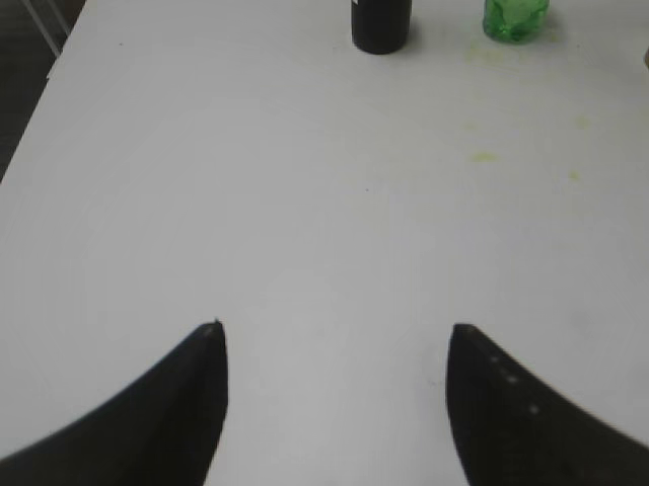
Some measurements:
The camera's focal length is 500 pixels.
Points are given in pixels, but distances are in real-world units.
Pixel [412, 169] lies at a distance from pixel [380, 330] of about 15.6 cm.
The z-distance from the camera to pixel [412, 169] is 44.0 cm.
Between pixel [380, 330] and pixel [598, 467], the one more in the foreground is pixel [598, 467].
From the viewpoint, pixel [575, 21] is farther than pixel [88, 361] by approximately 20.8 cm.
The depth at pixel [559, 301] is 36.2 cm.
